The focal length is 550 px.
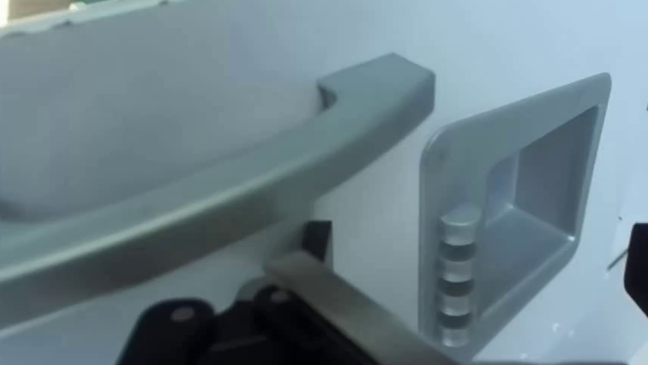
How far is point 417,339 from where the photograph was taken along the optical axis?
0.293ft

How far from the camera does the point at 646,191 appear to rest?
0.414 m

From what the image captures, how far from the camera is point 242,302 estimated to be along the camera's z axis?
0.390ft

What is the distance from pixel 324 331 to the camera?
96 millimetres

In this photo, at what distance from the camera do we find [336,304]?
0.103 metres

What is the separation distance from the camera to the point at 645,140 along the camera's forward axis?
47.0 cm

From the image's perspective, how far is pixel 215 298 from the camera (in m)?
0.146
